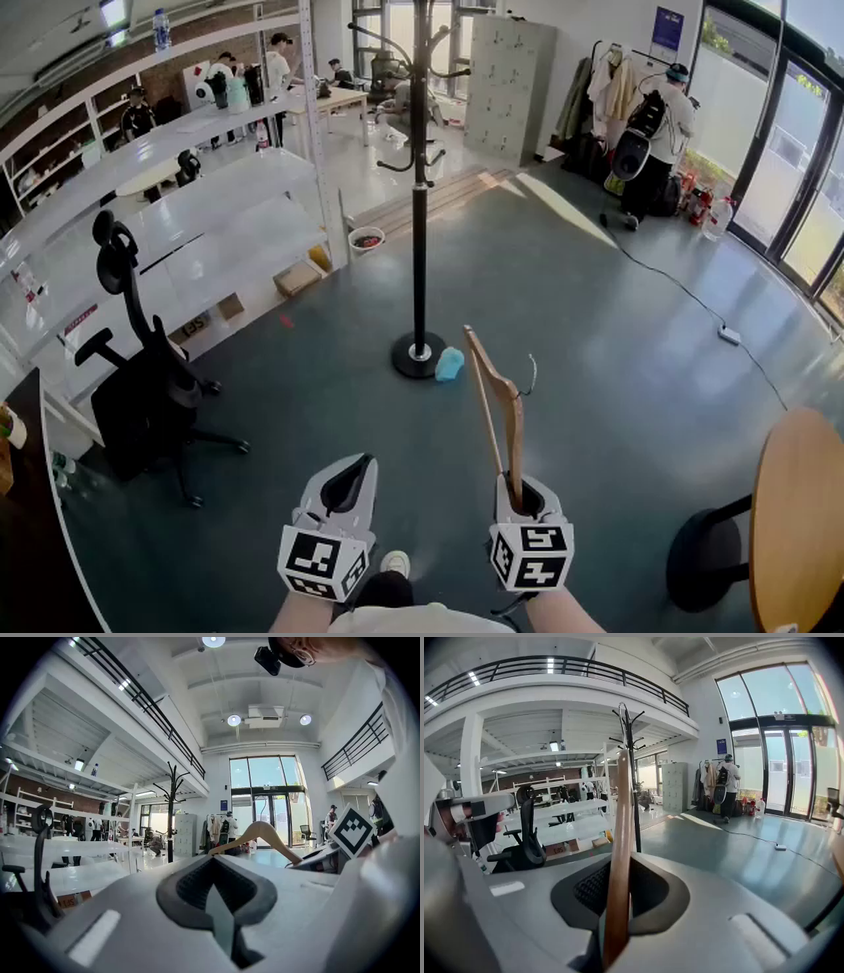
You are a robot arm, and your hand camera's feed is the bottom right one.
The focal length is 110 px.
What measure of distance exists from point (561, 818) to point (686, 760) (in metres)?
4.32

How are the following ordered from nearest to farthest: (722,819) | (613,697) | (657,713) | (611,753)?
(613,697) → (657,713) → (722,819) → (611,753)

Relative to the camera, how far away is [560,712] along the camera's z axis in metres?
1.48

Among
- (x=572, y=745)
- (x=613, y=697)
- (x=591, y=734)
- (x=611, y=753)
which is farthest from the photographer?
(x=611, y=753)

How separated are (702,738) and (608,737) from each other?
3.11 metres

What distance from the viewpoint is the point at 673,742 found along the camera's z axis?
3.66 metres

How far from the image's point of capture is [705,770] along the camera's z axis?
285.6 cm

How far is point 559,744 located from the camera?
270.6cm

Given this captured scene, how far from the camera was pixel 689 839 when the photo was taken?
1811mm

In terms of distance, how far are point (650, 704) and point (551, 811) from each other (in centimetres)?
268.5

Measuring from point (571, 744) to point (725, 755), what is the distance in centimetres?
493.1

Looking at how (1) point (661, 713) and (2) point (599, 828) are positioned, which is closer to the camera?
(2) point (599, 828)

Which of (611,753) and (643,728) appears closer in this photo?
(643,728)

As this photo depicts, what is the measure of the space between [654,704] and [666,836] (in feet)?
8.70

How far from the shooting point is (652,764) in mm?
5010

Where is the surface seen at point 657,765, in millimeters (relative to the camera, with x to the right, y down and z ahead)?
(1095, -1772, 4809)

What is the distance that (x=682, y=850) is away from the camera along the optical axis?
154.0cm

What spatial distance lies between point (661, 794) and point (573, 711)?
4459mm

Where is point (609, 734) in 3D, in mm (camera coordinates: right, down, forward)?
(-741, -2192, 3003)

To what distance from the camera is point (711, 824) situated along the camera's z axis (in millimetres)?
2186

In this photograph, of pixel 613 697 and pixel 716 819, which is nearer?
pixel 613 697

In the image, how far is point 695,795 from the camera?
3.38 m

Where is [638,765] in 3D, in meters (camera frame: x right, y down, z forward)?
(0.231, -2.119, 5.766)
